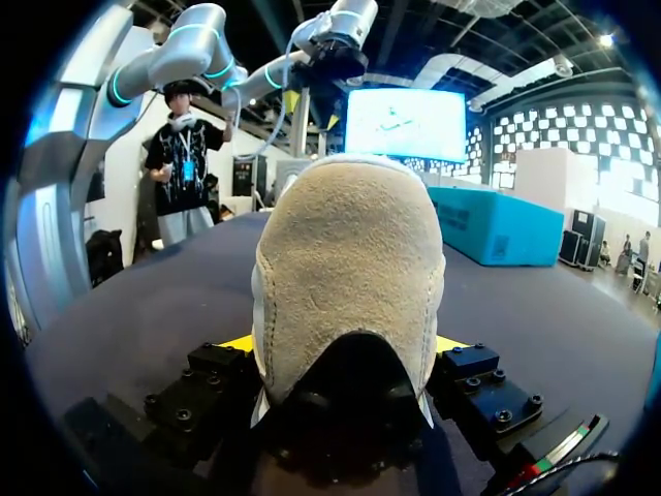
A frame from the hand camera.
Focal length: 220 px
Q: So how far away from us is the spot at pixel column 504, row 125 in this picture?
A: 4.08m
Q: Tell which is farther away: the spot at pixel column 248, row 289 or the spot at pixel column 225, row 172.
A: the spot at pixel column 225, row 172
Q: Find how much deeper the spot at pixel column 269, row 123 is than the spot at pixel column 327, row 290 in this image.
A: 5.25m
